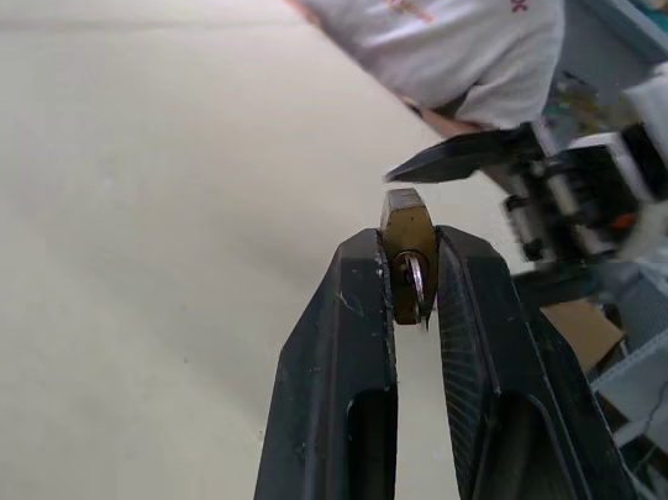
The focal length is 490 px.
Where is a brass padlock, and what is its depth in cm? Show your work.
Pixel: (408, 243)
Endpoints: (400, 190), (423, 321)
Size in pixels = √((423 − 400)² + (321 − 190)²) = 133 px
True size ≈ 2.8 cm
Distance = focal length × true size ÷ size in pixels = 490 × 2.8 ÷ 133 = 10.3 cm
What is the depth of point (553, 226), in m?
0.203
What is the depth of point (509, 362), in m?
0.061
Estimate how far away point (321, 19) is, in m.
0.714
